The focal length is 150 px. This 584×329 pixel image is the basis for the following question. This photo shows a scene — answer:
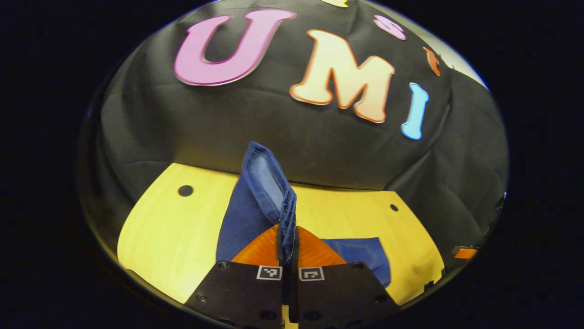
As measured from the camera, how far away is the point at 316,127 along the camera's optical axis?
0.381 metres

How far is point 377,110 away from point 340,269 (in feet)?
1.512

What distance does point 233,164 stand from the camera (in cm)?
43.6

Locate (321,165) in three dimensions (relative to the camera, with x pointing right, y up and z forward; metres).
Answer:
(0.098, 0.008, 0.463)

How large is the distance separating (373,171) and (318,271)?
1.773ft

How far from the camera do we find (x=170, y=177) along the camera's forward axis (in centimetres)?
37.4

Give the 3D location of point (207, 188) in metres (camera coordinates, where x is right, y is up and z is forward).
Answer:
(-0.265, -0.072, 0.402)

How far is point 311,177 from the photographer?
496 mm

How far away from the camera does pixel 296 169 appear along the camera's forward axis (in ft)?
1.530

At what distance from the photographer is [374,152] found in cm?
44.8

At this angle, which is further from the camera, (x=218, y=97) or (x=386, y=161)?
(x=386, y=161)

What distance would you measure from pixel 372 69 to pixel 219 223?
25.33 inches

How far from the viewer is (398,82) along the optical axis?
29.7cm

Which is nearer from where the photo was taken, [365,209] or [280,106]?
[280,106]

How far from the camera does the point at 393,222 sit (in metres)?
0.455

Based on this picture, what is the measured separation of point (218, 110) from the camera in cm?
32.4

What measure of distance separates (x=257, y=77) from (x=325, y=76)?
0.563 ft

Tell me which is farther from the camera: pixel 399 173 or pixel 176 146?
pixel 399 173

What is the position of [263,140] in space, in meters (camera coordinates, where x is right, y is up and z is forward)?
(-0.076, 0.086, 0.393)

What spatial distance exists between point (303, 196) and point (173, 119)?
512 mm

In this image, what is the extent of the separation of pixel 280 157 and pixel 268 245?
1.152ft
